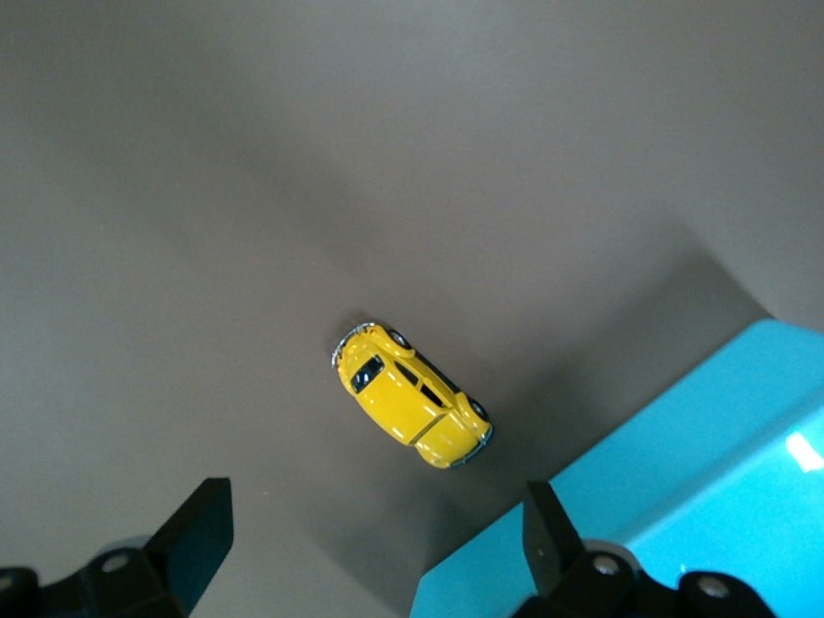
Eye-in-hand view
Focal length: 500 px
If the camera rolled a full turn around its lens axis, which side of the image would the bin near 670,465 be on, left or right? Right.
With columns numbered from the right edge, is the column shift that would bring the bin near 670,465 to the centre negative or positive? Positive.
